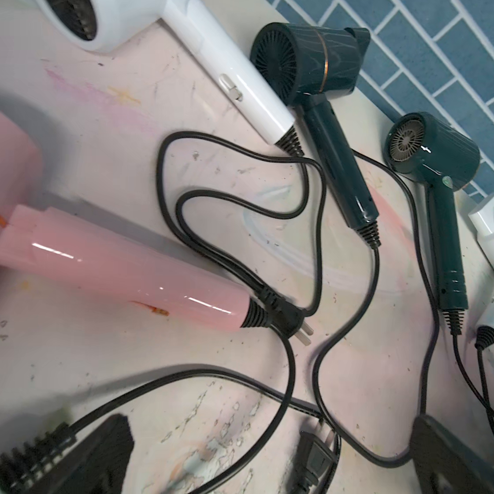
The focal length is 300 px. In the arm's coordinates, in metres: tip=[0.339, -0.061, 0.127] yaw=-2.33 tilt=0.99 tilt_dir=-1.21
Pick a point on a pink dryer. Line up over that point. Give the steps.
Pink dryer: pixel (115, 267)
Where the gripper would land: (171, 399)
Offset right in the picture ≈ -0.046 m
Offset up in the picture ≈ 0.062 m
Picture right, in the arm's axes = (cos(yaw), sin(yaw)) = (cos(-2.33), sin(-2.33)) = (-0.688, -0.725)
Picture up, in the arm's axes = (-sin(yaw), cos(yaw)) = (0.725, -0.688)
Move = offset right × picture right + offset up × picture up = -0.046 × (-0.688, -0.725) + 0.062 × (0.725, -0.688) = (0.077, -0.009) m
Target = tip + move = (0.339, -0.061) + (0.077, -0.009) = (0.416, -0.070) m
Distance to move = √(0.077² + (-0.009)²) = 0.078 m
Lined up before moving (within 0.02 m)? 0.078 ≥ 0.02, so no
